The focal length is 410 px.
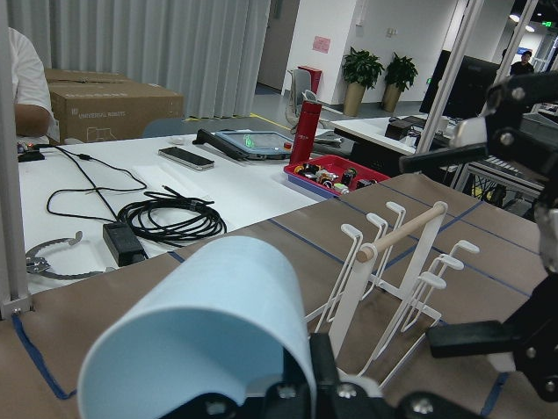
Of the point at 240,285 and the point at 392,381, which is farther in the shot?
the point at 392,381

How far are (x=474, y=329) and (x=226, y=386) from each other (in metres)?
0.132

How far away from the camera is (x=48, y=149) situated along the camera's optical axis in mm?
1100

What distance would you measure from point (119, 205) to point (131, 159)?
0.286 metres

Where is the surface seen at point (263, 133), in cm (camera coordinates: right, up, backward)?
(-6.0, 28.8, -155.2)

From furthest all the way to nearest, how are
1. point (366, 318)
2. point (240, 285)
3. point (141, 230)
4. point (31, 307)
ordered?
point (141, 230), point (366, 318), point (31, 307), point (240, 285)

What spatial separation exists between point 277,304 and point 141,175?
1015 millimetres

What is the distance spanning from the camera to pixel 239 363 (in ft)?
0.548

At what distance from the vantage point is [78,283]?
544mm

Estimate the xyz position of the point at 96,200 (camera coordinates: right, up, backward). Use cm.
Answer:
(-40.7, 2.0, -90.9)

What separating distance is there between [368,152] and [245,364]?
79.58 inches

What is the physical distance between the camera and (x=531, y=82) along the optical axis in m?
0.176

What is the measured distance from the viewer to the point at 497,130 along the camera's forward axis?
0.183 meters

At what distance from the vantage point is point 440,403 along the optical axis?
0.105 meters

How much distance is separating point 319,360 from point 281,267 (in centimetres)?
4.3

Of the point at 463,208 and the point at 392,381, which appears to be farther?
the point at 463,208

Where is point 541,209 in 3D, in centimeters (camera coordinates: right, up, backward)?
(12.0, 0.0, -18.6)

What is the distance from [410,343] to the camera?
22.62 inches

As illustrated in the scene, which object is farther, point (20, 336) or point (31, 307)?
point (31, 307)

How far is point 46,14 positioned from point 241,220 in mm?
2927

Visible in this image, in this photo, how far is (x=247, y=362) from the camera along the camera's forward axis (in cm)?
16.9

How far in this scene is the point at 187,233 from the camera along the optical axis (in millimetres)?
841

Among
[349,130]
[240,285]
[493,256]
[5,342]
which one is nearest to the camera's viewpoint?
[240,285]
